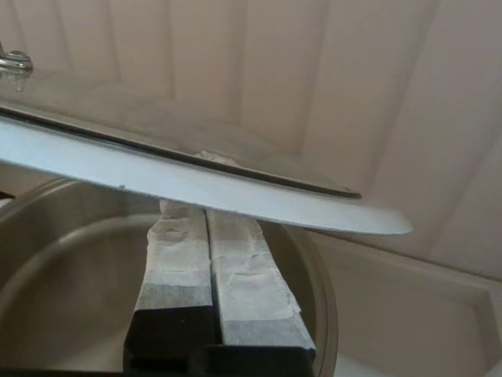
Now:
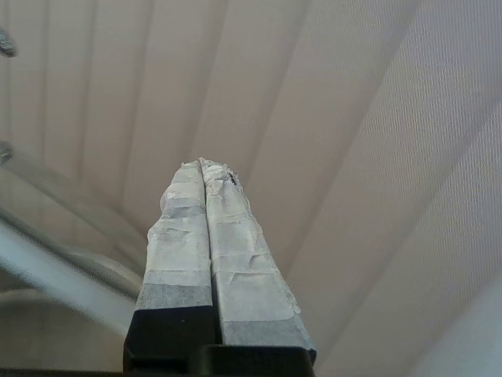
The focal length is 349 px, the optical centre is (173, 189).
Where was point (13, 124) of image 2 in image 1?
[34, 54]
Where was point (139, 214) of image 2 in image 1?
[201, 106]
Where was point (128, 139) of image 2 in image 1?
[170, 16]
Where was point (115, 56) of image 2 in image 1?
out of view
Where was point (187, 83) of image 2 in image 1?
out of view
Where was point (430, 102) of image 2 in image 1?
out of view
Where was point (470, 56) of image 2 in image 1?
out of view
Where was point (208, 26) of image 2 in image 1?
out of view
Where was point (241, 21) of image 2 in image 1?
out of view
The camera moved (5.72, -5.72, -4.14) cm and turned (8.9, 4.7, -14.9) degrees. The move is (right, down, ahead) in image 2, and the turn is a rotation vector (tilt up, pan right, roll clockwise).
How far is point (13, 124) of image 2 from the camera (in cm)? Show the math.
In image 1: (34, 54)
Lens distortion: small
Corrected for the turn = (34, 54) rotated by (-8.9, -4.7, 14.9) degrees = (41, 76)
Parallax in y = 76 - 124 = -48 px
Pixels from centre = 76 - 189 = -113 px
Depth = (focal length * move down - pixels from centre * move ahead) / parallax = (349 * (-5.72) - (-113) * (-4.14)) / (-48) = (-1996.28 - 467.82) / (-48) = -2464.1 / (-48) = 51.3 cm
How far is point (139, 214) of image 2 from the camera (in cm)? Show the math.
In image 1: (201, 106)
Lens distortion: small
Corrected for the turn = (201, 106) rotated by (-8.9, -4.7, 14.9) degrees = (185, 167)
Parallax in y = 167 - 214 = -47 px
Pixels from centre = 167 - 189 = -22 px
Depth = (focal length * move down - pixels from centre * move ahead) / parallax = (349 * (-5.72) - (-22) * (-4.14)) / (-47) = (-1996.28 - 91.08) / (-47) = -2087.36 / (-47) = 44.4 cm
